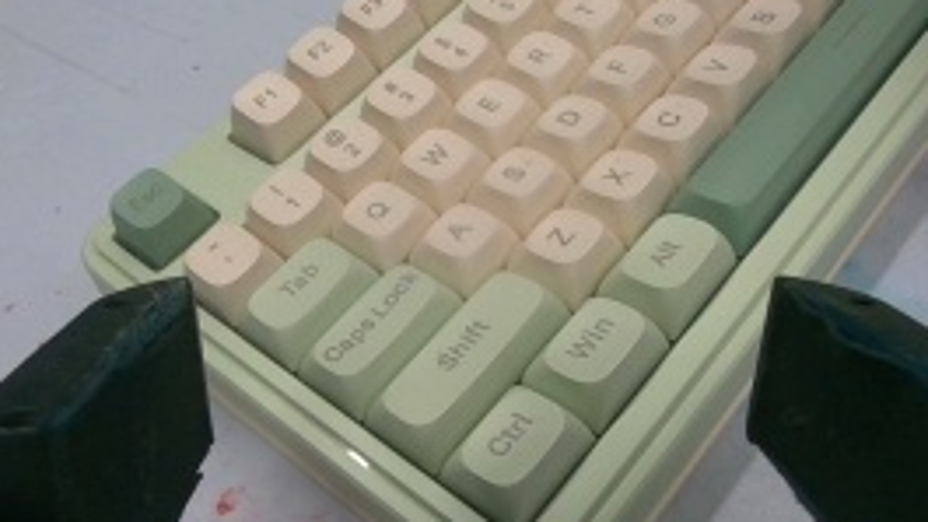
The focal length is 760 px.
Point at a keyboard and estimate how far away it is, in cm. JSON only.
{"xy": [485, 218], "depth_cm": 15.5}
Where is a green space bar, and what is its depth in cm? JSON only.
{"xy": [737, 190], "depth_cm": 14.6}
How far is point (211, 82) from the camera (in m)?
0.261
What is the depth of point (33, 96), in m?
0.284
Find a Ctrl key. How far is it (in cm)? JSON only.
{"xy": [520, 453], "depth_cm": 12.7}
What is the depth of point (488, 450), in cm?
12.8
